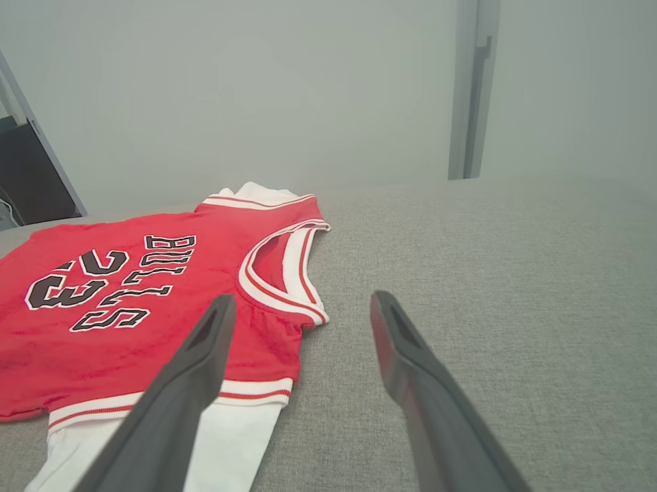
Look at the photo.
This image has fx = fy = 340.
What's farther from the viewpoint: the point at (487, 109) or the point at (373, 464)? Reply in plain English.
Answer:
The point at (487, 109) lies farther out.
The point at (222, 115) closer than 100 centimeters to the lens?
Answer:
Yes.
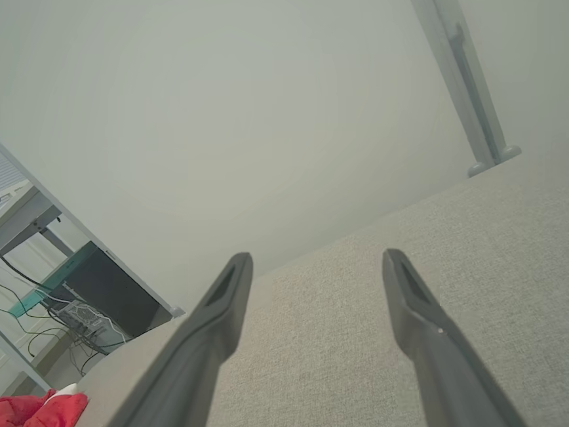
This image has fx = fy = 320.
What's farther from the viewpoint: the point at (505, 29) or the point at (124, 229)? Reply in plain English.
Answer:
The point at (124, 229) lies farther out.
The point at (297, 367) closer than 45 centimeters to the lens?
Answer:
Yes.
